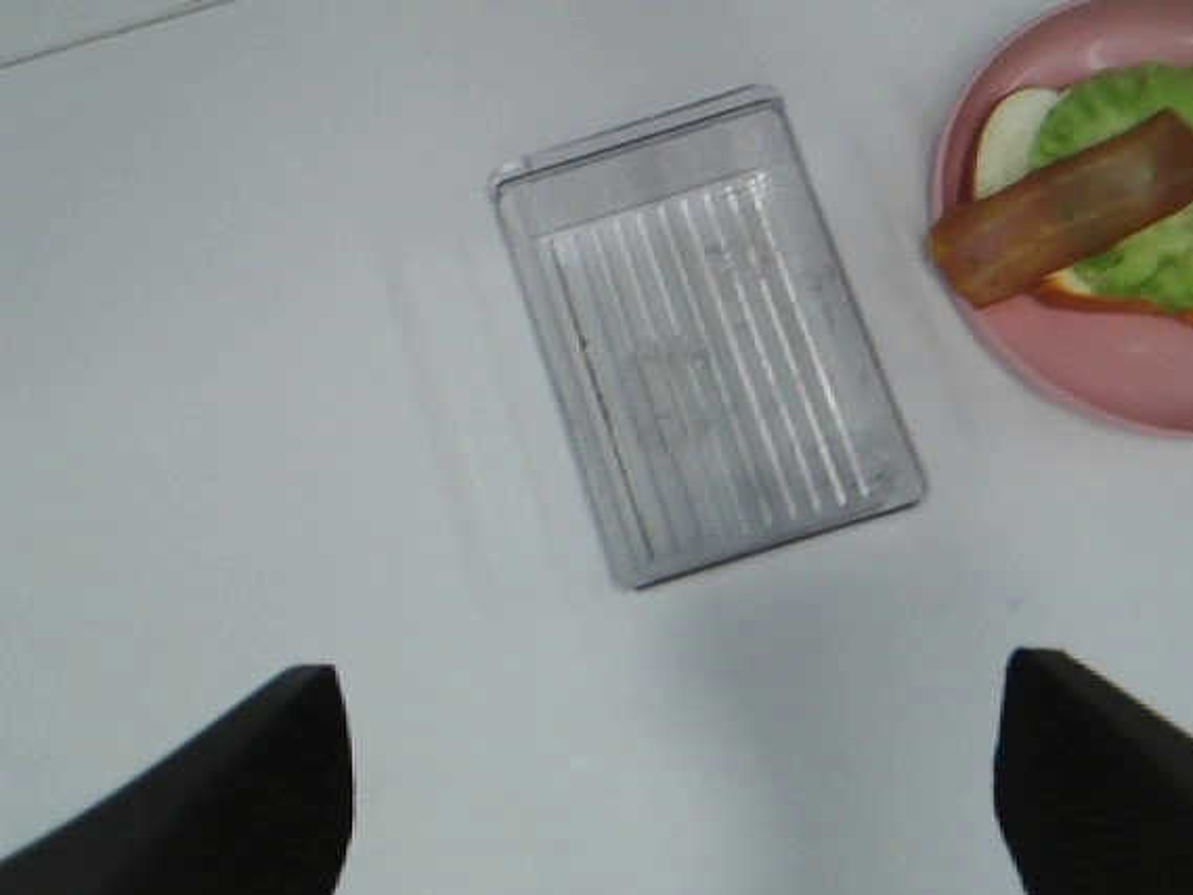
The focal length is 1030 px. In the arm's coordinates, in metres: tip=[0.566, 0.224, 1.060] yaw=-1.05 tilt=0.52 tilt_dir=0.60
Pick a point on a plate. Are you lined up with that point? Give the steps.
Plate: at (1158, 376)
Where the gripper would land: (683, 652)
Error right in the image: about 0.204 m
Error up in the image: about 0.121 m
Image right, in the arm's axes = (cos(yaw), sin(yaw)) = (cos(-1.05), sin(-1.05)) = (0.498, -0.867)
Image up, in the arm's axes = (-sin(yaw), cos(yaw)) = (0.867, 0.498)
Move = error right * image right + error up * image up = 0.204 * (0.498, -0.867) + 0.121 * (0.867, 0.498) = (0.206, -0.117) m
Goal = tip + move = (0.566, 0.224) + (0.206, -0.117) = (0.772, 0.107) m
Length of the move = sqrt(0.206^2 + (-0.117)^2) = 0.237 m
Lined up (within 0.02 m)? 0.237 >= 0.02, so no
